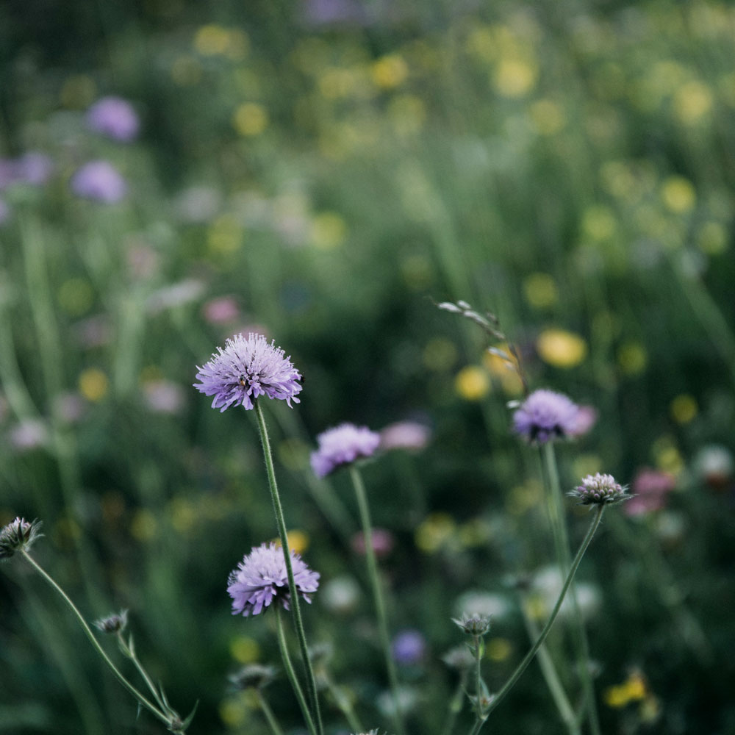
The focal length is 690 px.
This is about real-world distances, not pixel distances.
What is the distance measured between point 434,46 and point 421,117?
1194 millimetres

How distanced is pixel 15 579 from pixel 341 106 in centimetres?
417

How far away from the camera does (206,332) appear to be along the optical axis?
3.30 metres

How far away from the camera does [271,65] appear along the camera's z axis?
19.6 ft

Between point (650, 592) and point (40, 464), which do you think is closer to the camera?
point (650, 592)

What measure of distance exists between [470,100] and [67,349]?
225 cm

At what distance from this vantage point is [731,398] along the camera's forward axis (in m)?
2.13

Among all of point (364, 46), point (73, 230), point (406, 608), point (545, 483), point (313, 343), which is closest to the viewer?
point (545, 483)

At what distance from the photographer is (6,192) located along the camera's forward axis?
2.40 metres

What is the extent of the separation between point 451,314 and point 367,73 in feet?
8.29

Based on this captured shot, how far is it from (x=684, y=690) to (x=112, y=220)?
3.44 metres

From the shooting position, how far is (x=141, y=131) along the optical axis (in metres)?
6.10

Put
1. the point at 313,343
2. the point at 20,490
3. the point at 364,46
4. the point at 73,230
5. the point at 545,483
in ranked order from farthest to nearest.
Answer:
the point at 364,46 > the point at 73,230 > the point at 313,343 > the point at 20,490 > the point at 545,483

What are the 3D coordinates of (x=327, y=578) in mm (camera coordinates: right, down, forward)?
(-119, 628, 2045)

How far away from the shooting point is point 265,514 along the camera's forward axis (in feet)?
7.68

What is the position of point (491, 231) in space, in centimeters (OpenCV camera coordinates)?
(56, -61, 310)

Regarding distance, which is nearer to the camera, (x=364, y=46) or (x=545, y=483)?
(x=545, y=483)

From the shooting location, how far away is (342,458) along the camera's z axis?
1043 mm

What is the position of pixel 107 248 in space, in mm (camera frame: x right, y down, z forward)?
(-1374, -632, 3637)

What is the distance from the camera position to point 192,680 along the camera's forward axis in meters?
1.83

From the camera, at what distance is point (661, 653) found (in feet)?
5.17

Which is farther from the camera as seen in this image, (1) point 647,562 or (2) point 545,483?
(1) point 647,562

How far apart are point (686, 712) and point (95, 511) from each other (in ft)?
6.59
